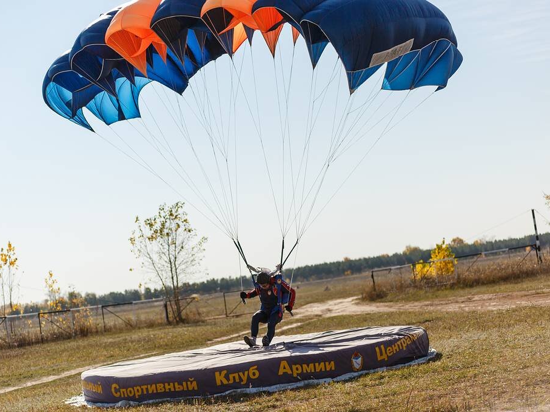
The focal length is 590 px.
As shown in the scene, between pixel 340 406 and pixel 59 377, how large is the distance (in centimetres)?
1043

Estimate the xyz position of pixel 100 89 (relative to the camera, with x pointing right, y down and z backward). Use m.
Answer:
(-3.99, -2.66, -13.43)

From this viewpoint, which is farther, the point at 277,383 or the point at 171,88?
the point at 171,88

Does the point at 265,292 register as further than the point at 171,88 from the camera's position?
No

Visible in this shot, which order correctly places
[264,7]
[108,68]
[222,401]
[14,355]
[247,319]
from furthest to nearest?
1. [247,319]
2. [14,355]
3. [108,68]
4. [264,7]
5. [222,401]

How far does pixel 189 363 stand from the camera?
371 inches

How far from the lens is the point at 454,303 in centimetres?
2053

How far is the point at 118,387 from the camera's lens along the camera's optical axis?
8998 millimetres

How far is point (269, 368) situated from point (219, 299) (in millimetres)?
58772

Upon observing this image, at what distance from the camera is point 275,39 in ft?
40.5

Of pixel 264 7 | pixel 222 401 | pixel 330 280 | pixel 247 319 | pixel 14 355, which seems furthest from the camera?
pixel 330 280

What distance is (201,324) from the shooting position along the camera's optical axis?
2687cm

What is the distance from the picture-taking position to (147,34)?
10.9 meters

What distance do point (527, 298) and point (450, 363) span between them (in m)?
10.5

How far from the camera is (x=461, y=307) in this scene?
61.9 feet

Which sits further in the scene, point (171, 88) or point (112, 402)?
point (171, 88)

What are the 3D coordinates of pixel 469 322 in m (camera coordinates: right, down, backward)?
(4.62, 2.77, -14.14)

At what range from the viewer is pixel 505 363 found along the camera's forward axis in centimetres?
799

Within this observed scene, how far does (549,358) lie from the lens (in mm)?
7839

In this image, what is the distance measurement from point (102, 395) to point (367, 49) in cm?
695

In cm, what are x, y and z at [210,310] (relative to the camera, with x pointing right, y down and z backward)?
(-434, 706, -3982)

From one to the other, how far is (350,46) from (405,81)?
3.20 m

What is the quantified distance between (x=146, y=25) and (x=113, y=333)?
59.7 ft
